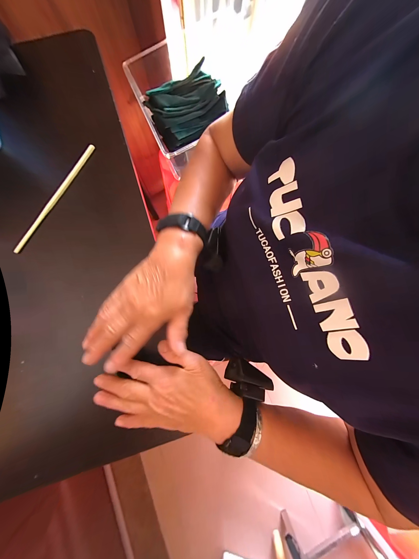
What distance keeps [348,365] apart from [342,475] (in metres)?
0.169

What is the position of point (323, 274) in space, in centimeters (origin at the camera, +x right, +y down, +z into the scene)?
(9.3, -0.4, 15.0)

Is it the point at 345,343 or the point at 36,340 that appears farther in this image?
the point at 36,340

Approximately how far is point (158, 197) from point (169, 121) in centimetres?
61.1

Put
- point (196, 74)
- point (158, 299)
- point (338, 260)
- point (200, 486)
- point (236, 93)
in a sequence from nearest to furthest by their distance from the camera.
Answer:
point (338, 260)
point (158, 299)
point (196, 74)
point (236, 93)
point (200, 486)

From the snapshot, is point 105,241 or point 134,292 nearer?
point 134,292

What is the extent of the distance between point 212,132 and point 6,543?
1.098 meters

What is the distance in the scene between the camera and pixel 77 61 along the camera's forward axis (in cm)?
35.6

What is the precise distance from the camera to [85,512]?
2.753 feet

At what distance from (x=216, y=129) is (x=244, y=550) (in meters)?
1.636

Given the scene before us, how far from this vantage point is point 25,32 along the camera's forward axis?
1.299 feet

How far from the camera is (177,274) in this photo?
0.223 meters

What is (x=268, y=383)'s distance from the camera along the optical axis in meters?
0.259

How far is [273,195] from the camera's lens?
17.3 cm

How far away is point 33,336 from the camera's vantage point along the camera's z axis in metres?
0.504

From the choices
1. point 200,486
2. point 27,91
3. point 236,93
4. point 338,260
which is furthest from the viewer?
point 200,486

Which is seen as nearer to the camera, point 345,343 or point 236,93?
point 345,343

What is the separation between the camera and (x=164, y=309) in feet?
0.708

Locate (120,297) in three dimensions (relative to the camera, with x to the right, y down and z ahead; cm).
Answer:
(-11.2, 2.2, 23.1)

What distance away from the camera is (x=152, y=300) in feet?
0.699

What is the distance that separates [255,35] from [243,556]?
2.240 meters

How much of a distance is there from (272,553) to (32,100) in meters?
1.861

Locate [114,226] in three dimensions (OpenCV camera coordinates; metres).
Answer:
(-0.280, -0.158, 0.542)
